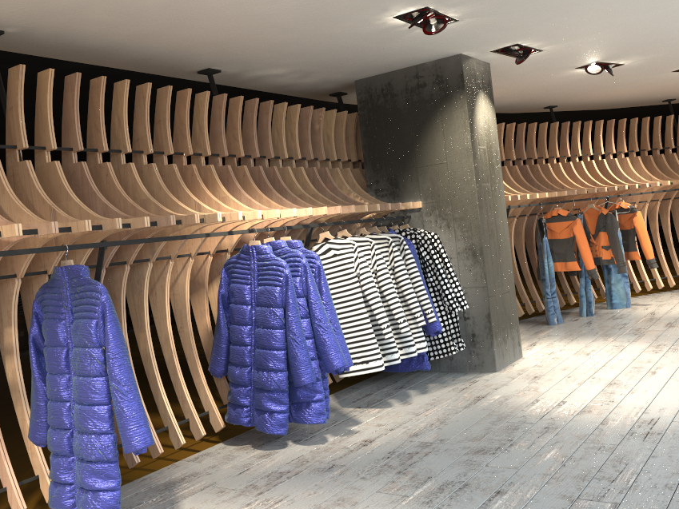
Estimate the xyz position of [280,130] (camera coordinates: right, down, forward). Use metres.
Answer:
(-0.51, -1.06, 6.05)

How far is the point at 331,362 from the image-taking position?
4.57 m

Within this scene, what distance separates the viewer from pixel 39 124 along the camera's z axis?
14.1ft

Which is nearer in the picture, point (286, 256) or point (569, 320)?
point (286, 256)

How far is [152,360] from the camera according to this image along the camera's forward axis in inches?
186

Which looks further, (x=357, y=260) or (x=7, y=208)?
(x=357, y=260)

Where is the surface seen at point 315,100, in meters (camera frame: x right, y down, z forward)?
(-0.28, -1.78, 8.12)

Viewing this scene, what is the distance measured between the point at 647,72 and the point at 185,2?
5841mm

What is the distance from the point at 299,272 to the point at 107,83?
2.95 metres

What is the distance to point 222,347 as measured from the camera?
192 inches

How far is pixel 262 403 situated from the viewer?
4.62 meters

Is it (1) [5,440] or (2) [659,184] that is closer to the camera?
(1) [5,440]

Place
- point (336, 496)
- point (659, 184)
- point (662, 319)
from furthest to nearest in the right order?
point (659, 184), point (662, 319), point (336, 496)

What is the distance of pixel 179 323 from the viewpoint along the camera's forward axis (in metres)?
5.09

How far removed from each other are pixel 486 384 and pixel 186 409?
238 centimetres

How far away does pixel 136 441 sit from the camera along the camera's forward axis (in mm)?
3366

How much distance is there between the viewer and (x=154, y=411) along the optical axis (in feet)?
20.5

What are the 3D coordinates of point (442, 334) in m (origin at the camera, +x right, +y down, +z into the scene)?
(0.87, 0.67, 5.97)

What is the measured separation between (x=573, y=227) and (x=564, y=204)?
92 cm

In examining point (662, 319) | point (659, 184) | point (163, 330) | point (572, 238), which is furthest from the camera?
point (659, 184)

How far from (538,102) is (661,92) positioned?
1.79m

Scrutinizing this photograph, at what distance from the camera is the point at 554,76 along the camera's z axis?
24.8 ft

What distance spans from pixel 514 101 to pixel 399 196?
3250mm
